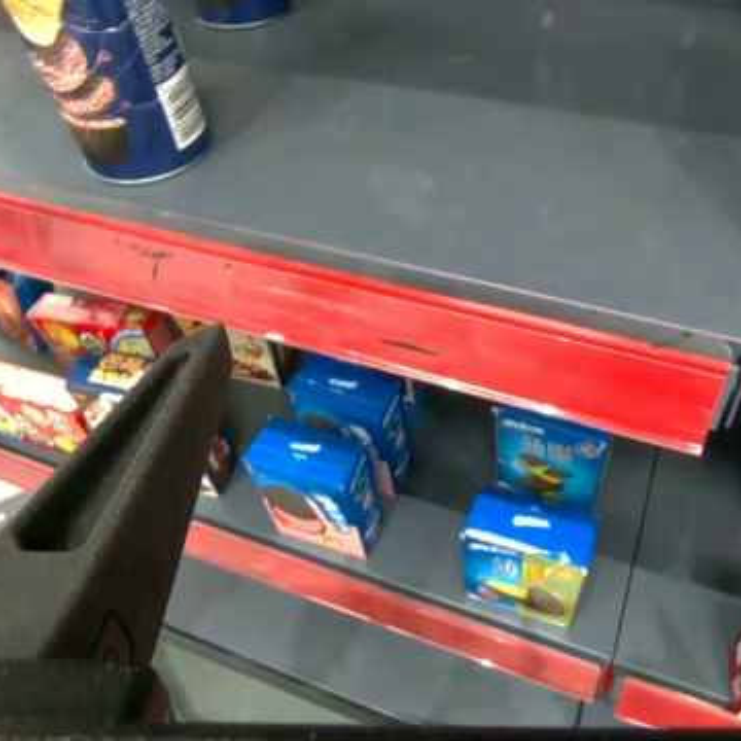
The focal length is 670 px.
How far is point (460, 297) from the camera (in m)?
0.284
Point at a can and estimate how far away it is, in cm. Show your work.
Position in the image: (103, 42)
Opposite edges: (57, 102), (178, 45)
Apparent size = sqrt((178 - 57)**2 + (102 - 45)**2) = 134 px
Real size ~ 6.1 cm
Depth = focal length * real size / apparent size = 670 * 6.1 / 134 = 30.5 cm
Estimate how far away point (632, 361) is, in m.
0.263
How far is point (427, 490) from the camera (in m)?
0.639
